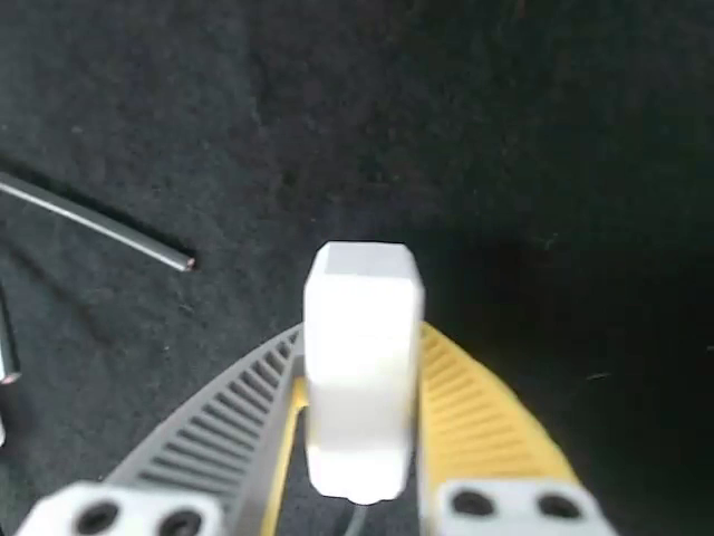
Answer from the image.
Along the camera's viewing axis, the white moulded block at pixel [362, 303] is ten centimetres out.
Measured point to point, the white moulded block at pixel [362, 303] and the spot at [501, 66] are six centimetres apart.
Comparing the spot at [79, 364] and the spot at [432, 316], the smaller distance from the camera belongs to the spot at [432, 316].
In camera coordinates, the spot at [193, 130] has a depth of fourteen centimetres.
Between the spot at [147, 48] and the spot at [230, 419], the nearer to the camera turns out to be the spot at [230, 419].
Looking at the spot at [123, 77] and the spot at [501, 66], the one further back is the spot at [123, 77].
The spot at [193, 130] and the spot at [432, 316] are eight centimetres apart.
